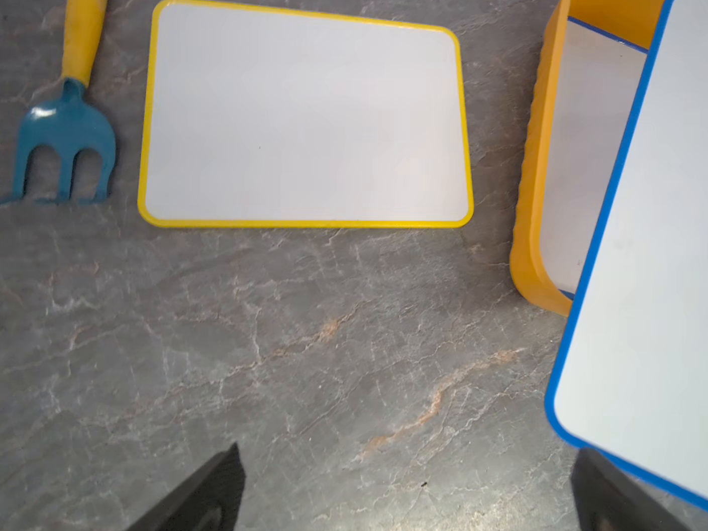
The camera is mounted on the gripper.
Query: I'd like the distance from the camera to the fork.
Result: 281 millimetres
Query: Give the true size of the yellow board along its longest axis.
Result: 301 millimetres
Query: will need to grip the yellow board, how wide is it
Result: 213 millimetres
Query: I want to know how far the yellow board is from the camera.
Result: 326 millimetres
